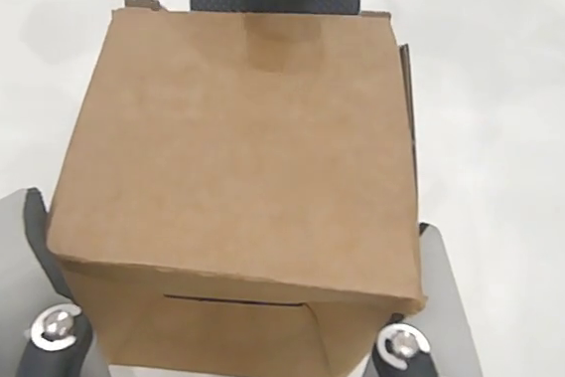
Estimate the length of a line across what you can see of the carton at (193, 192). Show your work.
Physical size ≈ 7.8 cm
Edges: (55, 186), (417, 202)
Size in the image = √((417 − 55)² + (202 − 186)²) = 362 px
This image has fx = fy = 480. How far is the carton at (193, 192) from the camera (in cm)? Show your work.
Depth = focal length × physical size ÷ size in the image = 480 × 7.8 ÷ 362 = 10.3 cm
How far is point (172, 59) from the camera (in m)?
0.12
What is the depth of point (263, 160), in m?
0.11
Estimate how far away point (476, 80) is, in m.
0.27
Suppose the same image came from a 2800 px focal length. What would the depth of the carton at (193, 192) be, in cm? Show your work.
Depth = focal length × physical size ÷ size in the image = 2800 × 7.8 ÷ 362 = 60.3 cm
